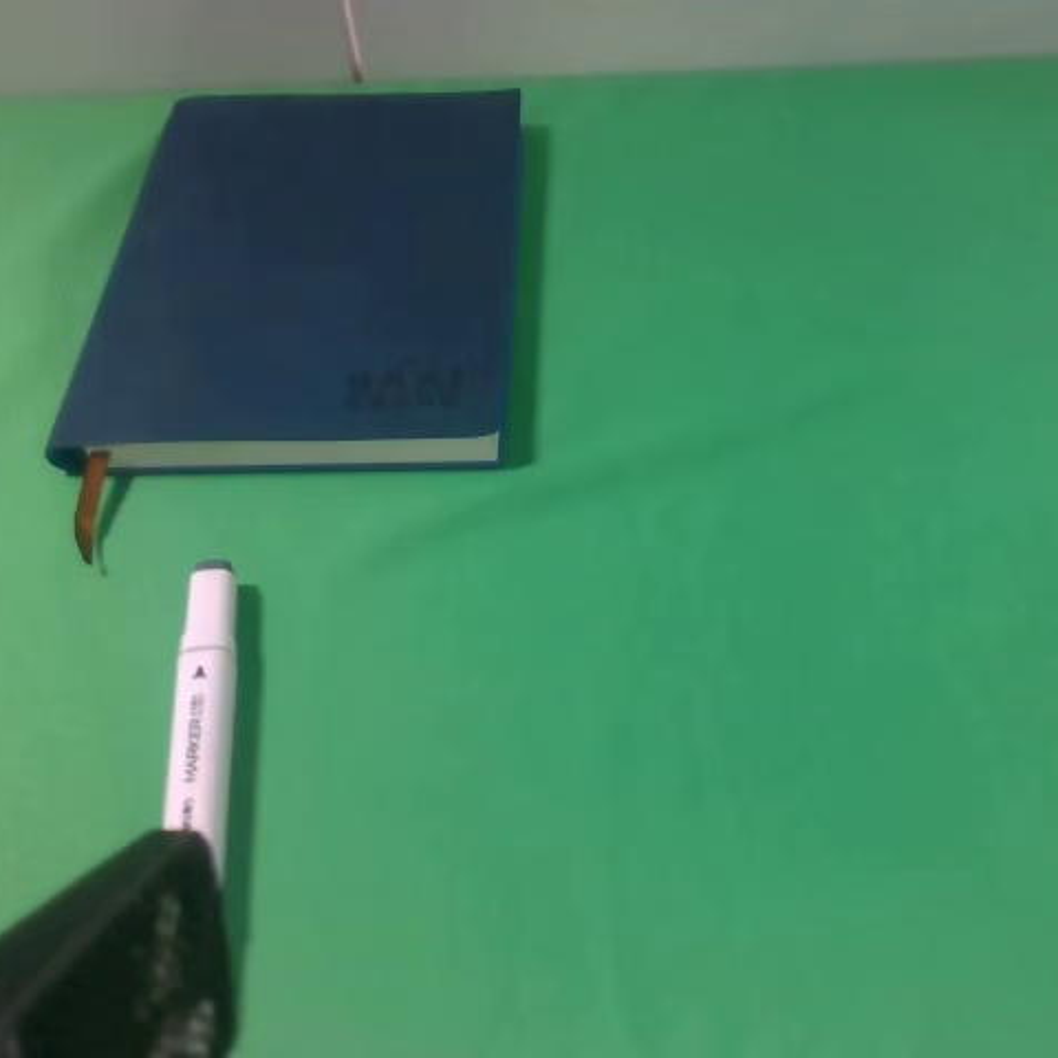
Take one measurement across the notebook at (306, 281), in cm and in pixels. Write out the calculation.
True size ≈ 15.6 cm
Edge pixels: (105, 285), (513, 278)
Apparent size = √((513 - 105)² + (285 - 278)²) = 408 px
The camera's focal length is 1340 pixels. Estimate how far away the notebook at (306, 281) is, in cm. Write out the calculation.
Depth = focal length × true size / apparent size = 1340 × 15.6 / 408 = 51.2 cm
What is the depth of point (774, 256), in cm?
56.8
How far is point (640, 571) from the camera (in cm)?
45.7
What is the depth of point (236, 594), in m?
0.447
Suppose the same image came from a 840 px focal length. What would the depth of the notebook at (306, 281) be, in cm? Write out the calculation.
Depth = focal length × true size / apparent size = 840 × 15.6 / 408 = 32.1 cm
